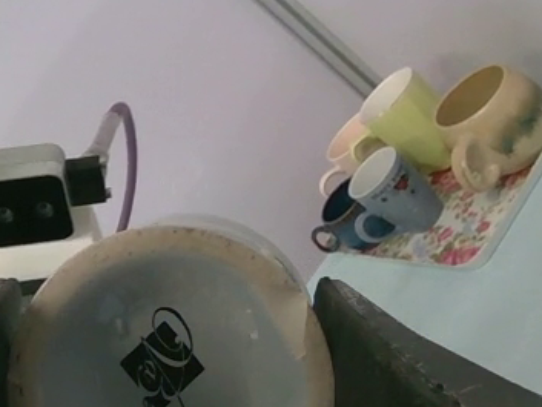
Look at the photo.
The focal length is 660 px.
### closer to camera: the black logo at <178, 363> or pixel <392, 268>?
The nearer one is the black logo at <178, 363>.

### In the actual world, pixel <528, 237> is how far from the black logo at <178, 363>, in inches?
It comes to 22.2 inches.

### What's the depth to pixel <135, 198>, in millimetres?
The camera is 886 millimetres from pixel <135, 198>.

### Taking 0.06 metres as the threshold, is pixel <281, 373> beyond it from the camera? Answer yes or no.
Yes.

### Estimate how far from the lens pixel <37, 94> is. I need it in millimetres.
Around 833 millimetres.

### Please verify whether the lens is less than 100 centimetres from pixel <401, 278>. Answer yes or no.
Yes.

